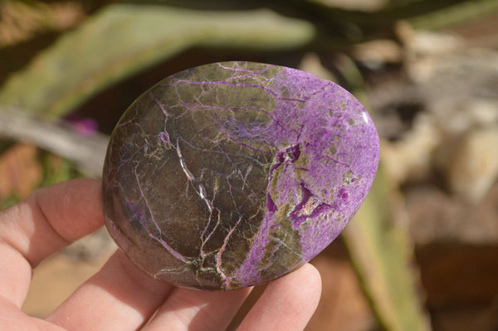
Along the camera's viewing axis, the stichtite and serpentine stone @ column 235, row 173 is 0.190 m out.
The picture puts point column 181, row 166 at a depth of 0.191 m.
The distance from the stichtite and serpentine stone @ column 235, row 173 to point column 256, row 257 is 0.022 m.
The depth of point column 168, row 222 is 0.191 m.
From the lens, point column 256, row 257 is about 0.192 m away.
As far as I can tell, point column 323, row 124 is 0.189 m from the camera.
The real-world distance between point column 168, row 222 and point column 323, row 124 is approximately 0.046 m.
